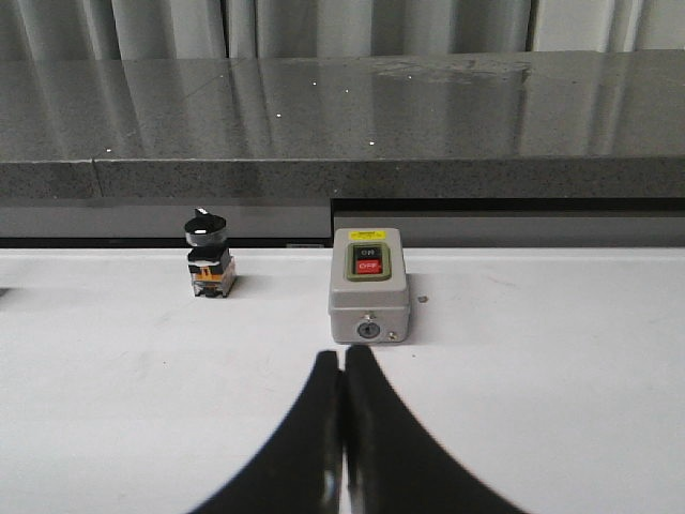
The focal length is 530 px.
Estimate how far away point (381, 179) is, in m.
0.487
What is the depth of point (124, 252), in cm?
53.5
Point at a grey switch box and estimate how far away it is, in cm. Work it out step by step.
Location: (369, 289)
Edges: (330, 285), (407, 285)
Apparent size = 407 - 330 = 77 px
Real size: about 5.6 cm
Distance = focal length * real size / apparent size = 530 * 5.6 / 77 = 38.5 cm
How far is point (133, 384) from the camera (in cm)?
36.8
